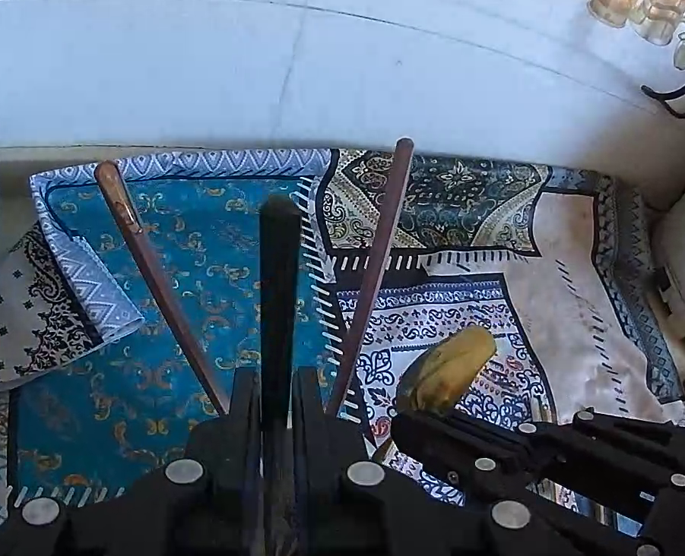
Taking 10 cm as the threshold, is the spot at pixel column 93, row 482 beyond it from the camera? True or false?
True
What's the camera's distance to the spot at pixel column 625, row 204? Reply in plain English.
Approximately 49.5 cm.
Of the spot at pixel column 510, row 114 and the spot at pixel column 673, row 174, which lies nearer to the camera? Reply in plain English.
That would be the spot at pixel column 510, row 114.
Is the spot at pixel column 87, row 461 nearer the camera than the spot at pixel column 473, row 439, or is it the reverse? Reply in plain English.
It looks like the spot at pixel column 473, row 439 is nearer.
If I'm looking through this camera, how far away is the spot at pixel column 168, row 14? Reply in plain English.
Depth: 24.5 cm.
Say how far the spot at pixel column 93, row 482 is from the spot at pixel column 510, row 114. Reply in plain English.
They're about 42.9 cm apart.
